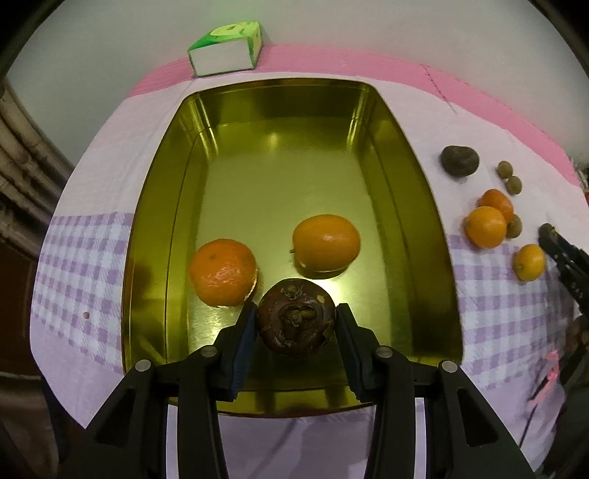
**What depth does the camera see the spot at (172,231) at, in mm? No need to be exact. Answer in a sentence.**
Its depth is about 155 millimeters.

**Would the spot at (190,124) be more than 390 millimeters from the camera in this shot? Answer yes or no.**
No

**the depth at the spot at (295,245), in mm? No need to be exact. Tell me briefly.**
131 millimeters, roughly.

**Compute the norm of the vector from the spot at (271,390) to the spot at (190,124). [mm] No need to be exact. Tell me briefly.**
About 228 millimeters, straight-line.

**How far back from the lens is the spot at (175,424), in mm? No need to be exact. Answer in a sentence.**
The depth is 108 millimeters.

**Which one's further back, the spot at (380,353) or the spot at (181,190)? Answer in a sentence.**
The farther one is the spot at (181,190).

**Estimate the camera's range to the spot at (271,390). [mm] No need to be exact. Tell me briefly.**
Roughly 120 millimeters.

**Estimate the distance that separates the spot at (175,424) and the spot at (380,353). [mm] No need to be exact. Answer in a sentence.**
That's roughly 150 millimeters.

